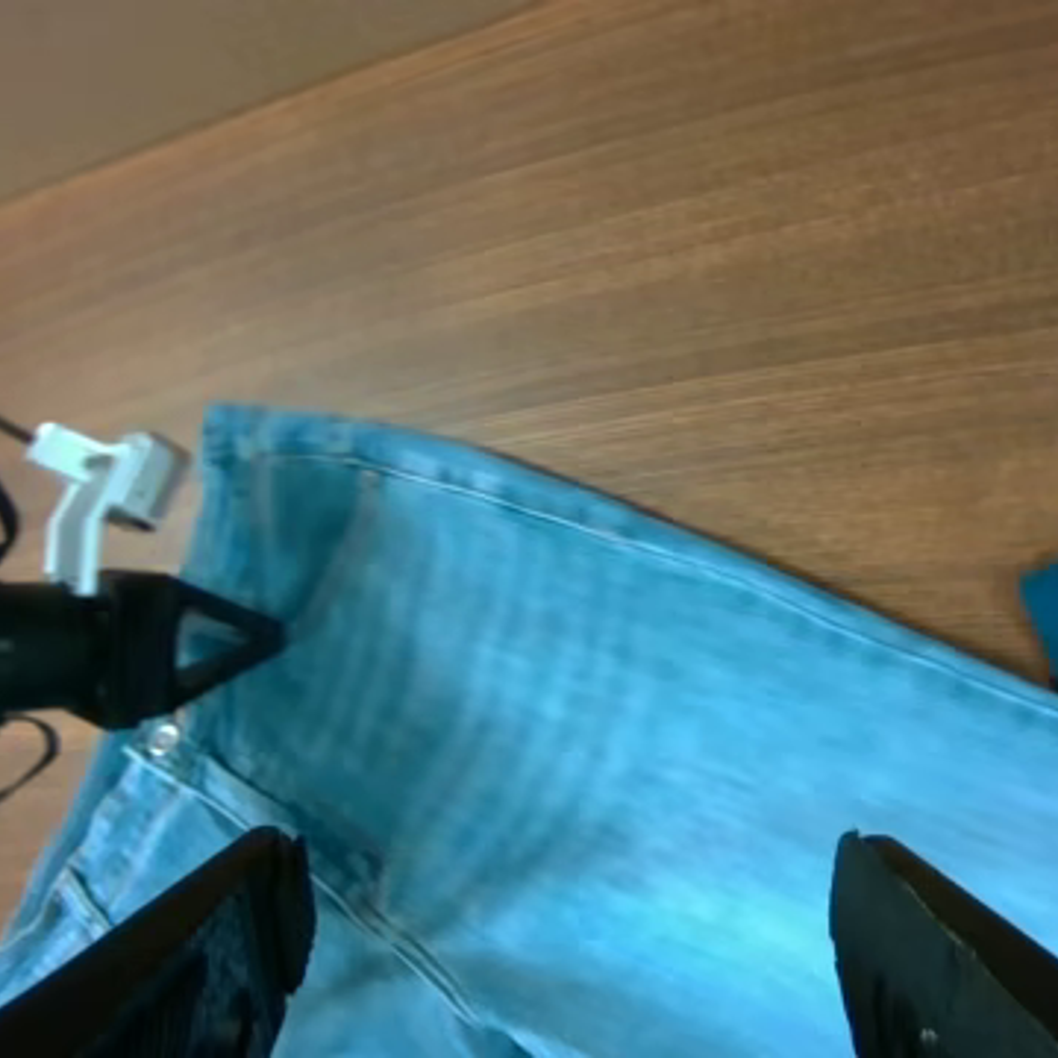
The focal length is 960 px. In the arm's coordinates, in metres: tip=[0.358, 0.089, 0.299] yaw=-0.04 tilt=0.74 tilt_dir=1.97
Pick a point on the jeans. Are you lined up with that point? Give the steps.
Jeans: at (574, 724)
Going straight down, the gripper lands at: (858, 778)
Offset right in the image ≈ -0.121 m
Offset up in the image ≈ 0.021 m
Image right, in the arm's axes = (cos(yaw), sin(yaw)) = (cos(-0.04), sin(-0.04)) = (0.999, -0.040)
Image up, in the arm's axes = (-sin(yaw), cos(yaw)) = (0.040, 0.999)
Move = offset right · image right + offset up · image up = -0.121 · (0.999, -0.040) + 0.021 · (0.040, 0.999) = (-0.120, 0.026) m
Goal = tip + move = (0.358, 0.089) + (-0.120, 0.026) = (0.238, 0.115) m
Length of the move = √((-0.120)² + 0.026²) = 0.123 m
Lined up (within 0.02 m)? 0.123 ≥ 0.02, so no
